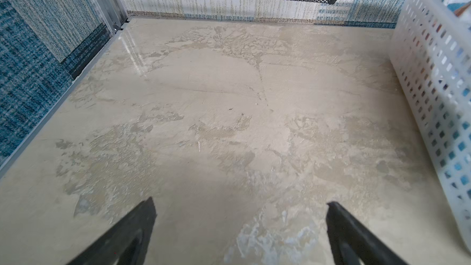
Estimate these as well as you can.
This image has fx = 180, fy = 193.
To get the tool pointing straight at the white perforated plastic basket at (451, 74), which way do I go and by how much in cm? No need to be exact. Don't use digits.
Twenty centimetres to the right and four centimetres up
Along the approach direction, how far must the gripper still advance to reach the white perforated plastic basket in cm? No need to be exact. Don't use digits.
Ten centimetres
